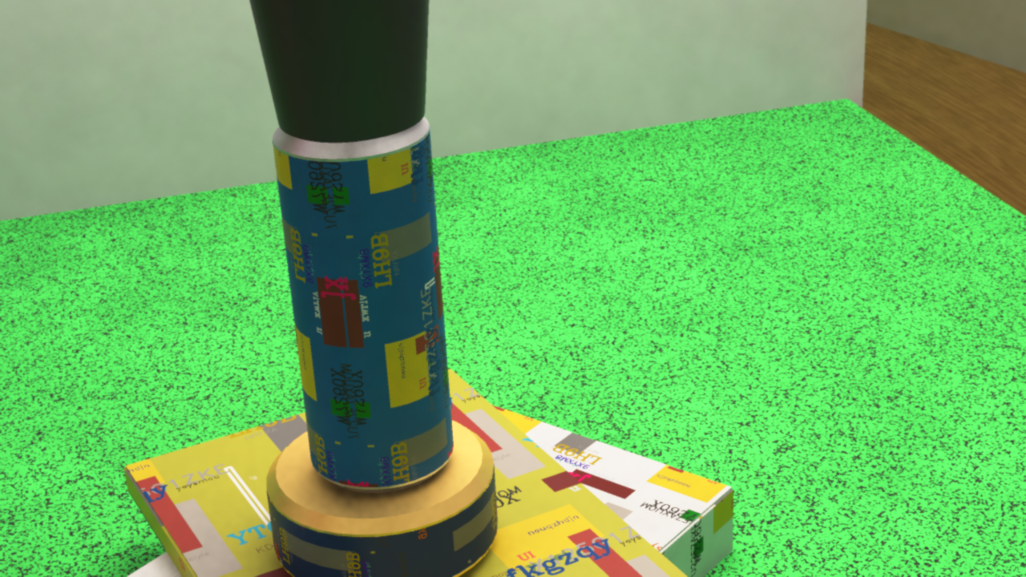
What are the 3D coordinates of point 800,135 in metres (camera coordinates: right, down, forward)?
(0.198, -0.106, 1.113)

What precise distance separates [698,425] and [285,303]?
0.266 meters

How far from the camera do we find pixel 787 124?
1.133 m

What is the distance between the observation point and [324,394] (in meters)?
0.565

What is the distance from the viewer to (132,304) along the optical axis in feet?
3.015

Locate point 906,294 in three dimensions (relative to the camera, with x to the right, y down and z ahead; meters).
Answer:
(0.215, 0.003, 0.881)

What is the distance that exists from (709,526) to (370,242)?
0.204 meters

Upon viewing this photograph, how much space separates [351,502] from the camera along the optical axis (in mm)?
576

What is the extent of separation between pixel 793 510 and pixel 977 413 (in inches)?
4.91

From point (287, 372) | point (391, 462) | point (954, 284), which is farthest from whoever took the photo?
point (954, 284)

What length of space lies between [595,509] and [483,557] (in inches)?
2.06

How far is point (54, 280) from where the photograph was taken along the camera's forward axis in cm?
95.4

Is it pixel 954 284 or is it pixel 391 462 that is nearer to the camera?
pixel 391 462

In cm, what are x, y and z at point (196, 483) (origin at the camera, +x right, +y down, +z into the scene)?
(-12.9, 8.0, 65.9)

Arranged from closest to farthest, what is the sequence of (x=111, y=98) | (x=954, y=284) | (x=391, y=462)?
(x=391, y=462), (x=954, y=284), (x=111, y=98)

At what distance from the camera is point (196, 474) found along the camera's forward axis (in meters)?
0.666

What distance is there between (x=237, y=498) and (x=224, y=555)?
4.0cm

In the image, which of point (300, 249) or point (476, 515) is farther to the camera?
point (476, 515)

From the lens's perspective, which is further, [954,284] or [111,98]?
[111,98]

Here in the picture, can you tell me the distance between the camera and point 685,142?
1111 mm

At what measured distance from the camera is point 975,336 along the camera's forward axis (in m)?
0.833

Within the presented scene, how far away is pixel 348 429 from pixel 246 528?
0.088 metres

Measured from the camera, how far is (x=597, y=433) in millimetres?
763
